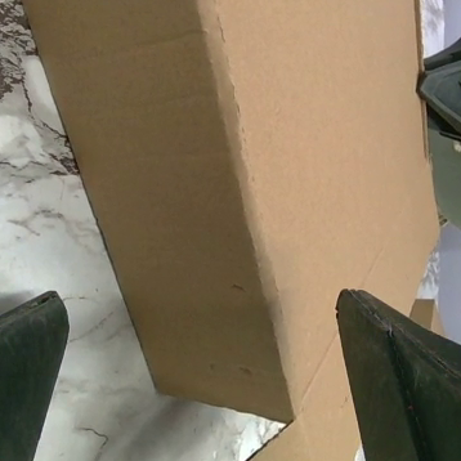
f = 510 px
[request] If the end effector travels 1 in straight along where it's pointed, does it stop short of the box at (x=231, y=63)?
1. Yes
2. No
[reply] 1
